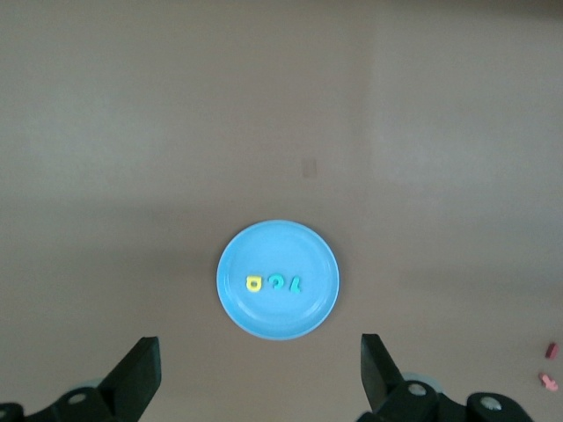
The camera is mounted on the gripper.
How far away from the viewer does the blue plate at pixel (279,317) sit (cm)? 57.9 cm
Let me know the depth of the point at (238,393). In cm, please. 60.4 cm
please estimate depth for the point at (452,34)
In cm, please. 52.2 cm
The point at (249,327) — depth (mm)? 570 mm
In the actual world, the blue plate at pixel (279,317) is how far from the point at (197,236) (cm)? 19.5 cm
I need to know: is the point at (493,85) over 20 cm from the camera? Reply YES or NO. YES
